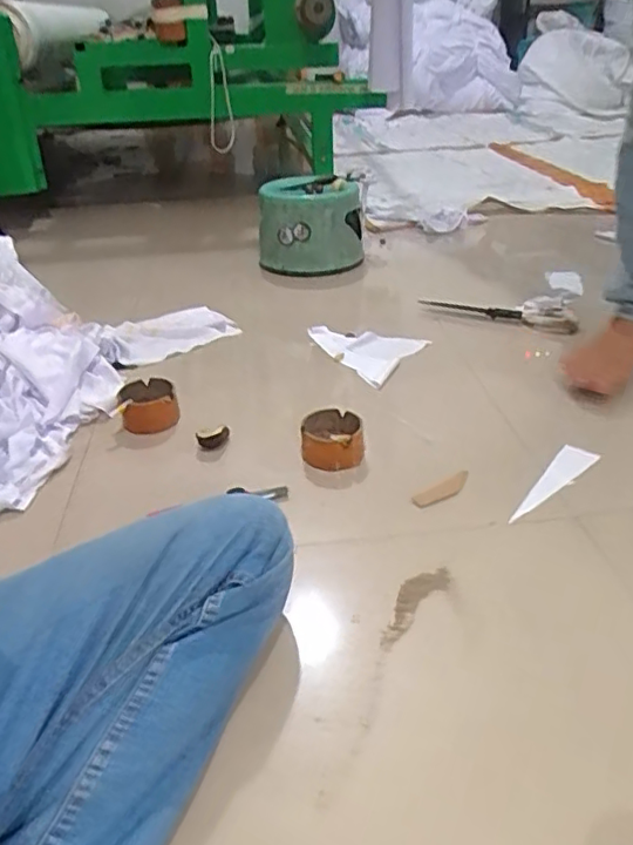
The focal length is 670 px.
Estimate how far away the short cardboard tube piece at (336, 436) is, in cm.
89.1
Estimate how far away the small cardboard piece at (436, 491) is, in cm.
81.6
